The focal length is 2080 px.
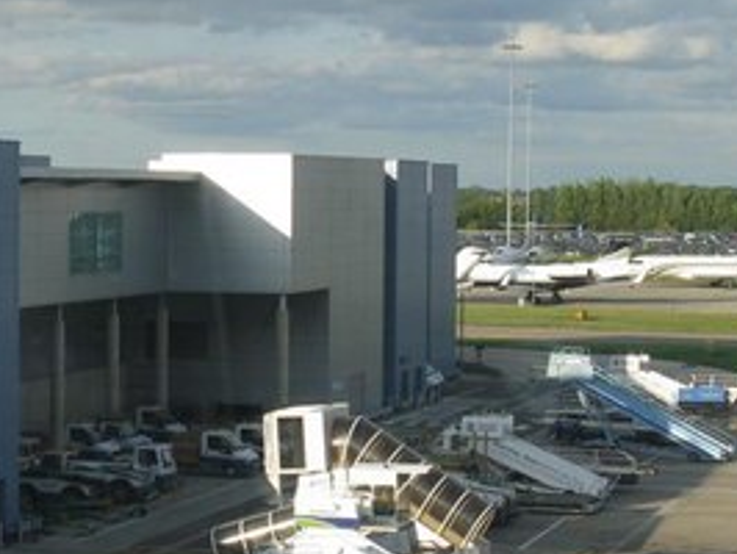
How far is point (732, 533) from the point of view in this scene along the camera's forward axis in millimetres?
62729

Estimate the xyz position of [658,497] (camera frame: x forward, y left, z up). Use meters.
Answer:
(70.99, -9.85, -7.51)

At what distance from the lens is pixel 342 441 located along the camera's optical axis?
58620 mm

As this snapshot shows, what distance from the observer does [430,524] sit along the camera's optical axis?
53.1m

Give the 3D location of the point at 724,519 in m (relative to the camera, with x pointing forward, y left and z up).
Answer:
(65.65, -11.20, -7.64)

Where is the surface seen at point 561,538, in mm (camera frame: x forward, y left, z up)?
(61929, -5733, -7802)

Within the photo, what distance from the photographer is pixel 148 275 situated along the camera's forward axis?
7974cm

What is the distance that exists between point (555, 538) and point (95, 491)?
15.1 metres

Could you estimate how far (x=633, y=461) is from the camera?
251ft

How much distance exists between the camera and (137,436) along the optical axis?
252ft

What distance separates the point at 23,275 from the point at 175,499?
29.7 ft

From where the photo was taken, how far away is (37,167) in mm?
69156

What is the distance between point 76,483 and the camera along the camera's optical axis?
6609 centimetres

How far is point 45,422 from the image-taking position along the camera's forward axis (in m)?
77.8

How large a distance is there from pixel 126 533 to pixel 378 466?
947cm
